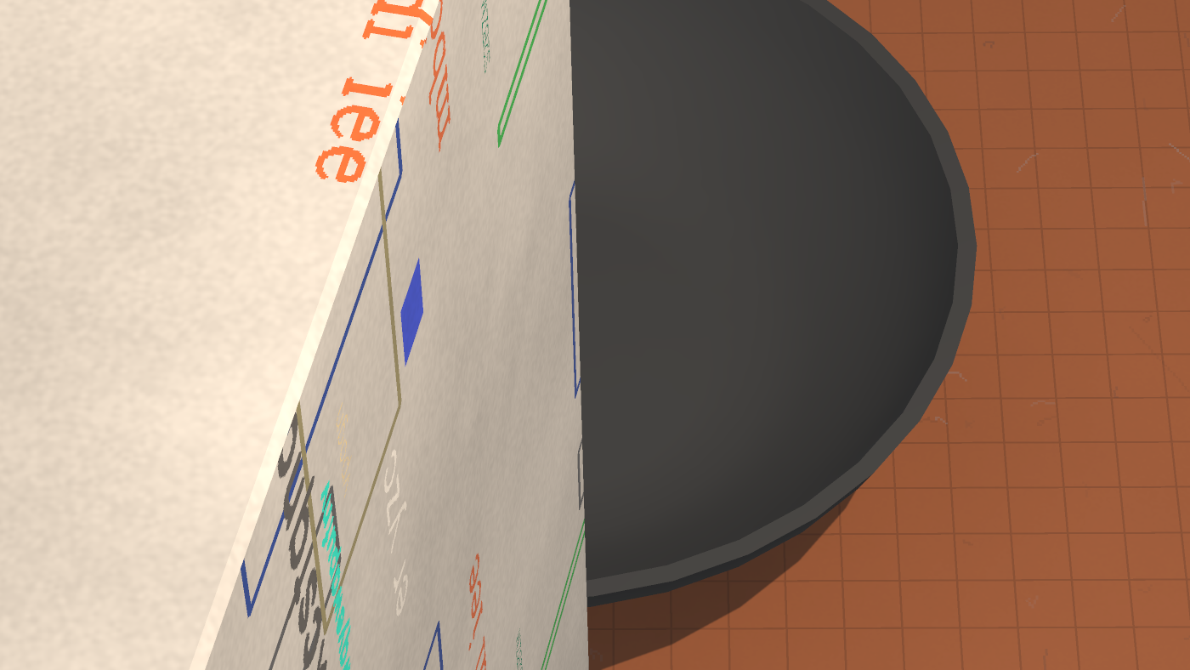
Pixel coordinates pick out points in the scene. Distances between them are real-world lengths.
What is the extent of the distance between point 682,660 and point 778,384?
0.053 m

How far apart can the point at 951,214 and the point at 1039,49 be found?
0.253ft

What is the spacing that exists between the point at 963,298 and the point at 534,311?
26.2cm

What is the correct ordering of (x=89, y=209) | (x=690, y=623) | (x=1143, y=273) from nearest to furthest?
(x=89, y=209) < (x=690, y=623) < (x=1143, y=273)

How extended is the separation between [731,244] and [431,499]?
1.106ft

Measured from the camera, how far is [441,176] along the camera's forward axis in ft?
1.003

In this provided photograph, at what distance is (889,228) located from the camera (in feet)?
2.102

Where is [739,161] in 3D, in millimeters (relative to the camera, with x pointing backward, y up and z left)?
(-662, 29, -25)

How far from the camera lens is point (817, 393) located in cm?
63.3

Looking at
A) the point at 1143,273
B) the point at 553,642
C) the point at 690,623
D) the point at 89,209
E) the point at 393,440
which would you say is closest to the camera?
the point at 89,209

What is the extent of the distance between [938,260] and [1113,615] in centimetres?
6.3

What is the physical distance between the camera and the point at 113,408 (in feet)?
0.882

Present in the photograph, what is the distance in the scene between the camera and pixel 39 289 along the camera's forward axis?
0.276 m

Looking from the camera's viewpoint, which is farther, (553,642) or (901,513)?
(901,513)

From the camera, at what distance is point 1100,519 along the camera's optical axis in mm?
628

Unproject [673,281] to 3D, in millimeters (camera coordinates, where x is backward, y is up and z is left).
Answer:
(-654, 9, -13)

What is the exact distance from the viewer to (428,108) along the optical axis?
296mm

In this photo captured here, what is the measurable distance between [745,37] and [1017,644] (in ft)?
0.387

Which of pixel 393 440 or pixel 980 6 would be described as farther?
pixel 980 6

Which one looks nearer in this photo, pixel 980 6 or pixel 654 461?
pixel 654 461

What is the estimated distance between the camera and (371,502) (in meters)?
0.300

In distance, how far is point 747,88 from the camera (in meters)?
0.663

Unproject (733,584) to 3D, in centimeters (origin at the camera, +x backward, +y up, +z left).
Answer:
(-62.1, -4.0, -2.2)
